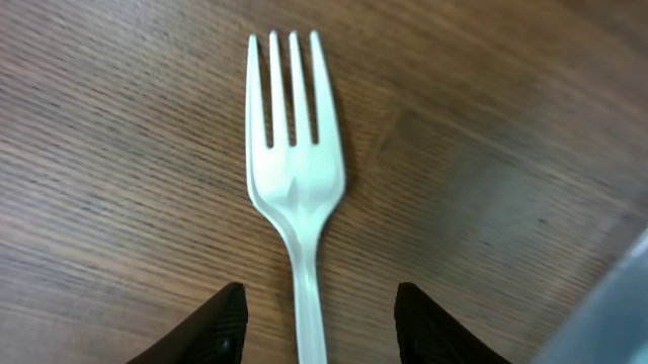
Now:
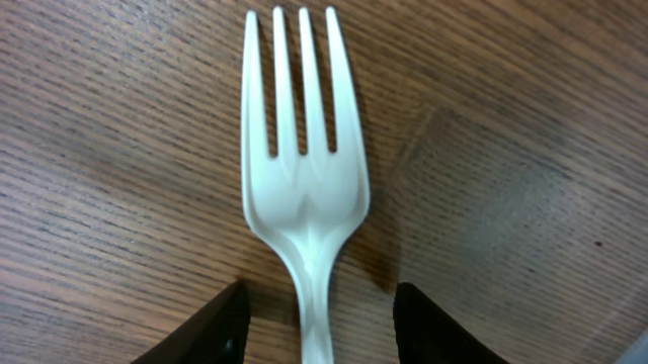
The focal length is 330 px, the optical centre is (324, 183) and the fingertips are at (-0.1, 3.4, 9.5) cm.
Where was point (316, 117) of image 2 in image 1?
[303, 117]
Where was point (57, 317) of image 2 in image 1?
[94, 282]
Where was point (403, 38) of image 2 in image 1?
[371, 55]
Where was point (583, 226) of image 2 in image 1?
[528, 207]
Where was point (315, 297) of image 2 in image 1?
[305, 265]
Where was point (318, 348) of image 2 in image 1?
[309, 311]
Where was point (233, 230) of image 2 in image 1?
[238, 208]
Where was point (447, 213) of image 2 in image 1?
[413, 195]
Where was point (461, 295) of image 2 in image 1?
[427, 264]
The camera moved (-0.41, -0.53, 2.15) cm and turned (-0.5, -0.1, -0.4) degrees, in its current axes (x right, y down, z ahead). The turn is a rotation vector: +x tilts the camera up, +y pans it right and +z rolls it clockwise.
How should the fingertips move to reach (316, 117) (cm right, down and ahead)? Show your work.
Match in image 1: (303, 117)
Lens distortion: small
Corrected for the turn = (303, 117) rotated by (0.5, 0.1, 0.4) degrees = (304, 114)
Disparity in x = 304 - 316 = -12 px
Pixels from centre = 304 - 324 = -20 px
Depth = (focal length × move right - pixels from centre × move ahead) / disparity = (330 × (-0.41) - (-20) × 2.15) / (-12) = (-135.3 - (-43)) / (-12) = -92.3 / (-12) = 7.7 cm
Right of the camera = (x - centre x) × depth / focal length = (316 - 324) × 7.7 / 330 = -0.2 cm
Down from the camera = (y - centre y) × depth / focal length = (117 - 183) × 7.7 / 330 = -1.5 cm
Offset = (right, down, depth) - fingertips = (-0.2, -1.5, 7.7) - (-0.1, 3.4, 9.5) = (-0.1, -4.9, -1.8) cm
Would the fingertips close on that exact spot? no
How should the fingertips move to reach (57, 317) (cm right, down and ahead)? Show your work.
Match in image 1: (94, 282)
Lens distortion: small
Corrected for the turn = (94, 282) rotated by (0.5, 0.1, 0.4) degrees = (95, 277)
Disparity in y = 277 - 317 = -40 px
Pixels from centre = 277 - 183 = 94 px
Depth = (focal length × move down - pixels from centre × move ahead) / disparity = (330 × (-0.53) - 94 × 2.15) / (-40) = (-174.9 - 202.1) / (-40) = -377 / (-40) = 9.4 cm
Right of the camera ≈ -7.8 cm
Down from the camera ≈ 3.9 cm
Offset = (right, down, depth) - fingertips = (-7.8, 3.9, 9.4) - (-0.1, 3.4, 9.5) = (-7.7, 0.5, -0.1) cm
Would the fingertips close on that exact spot? no
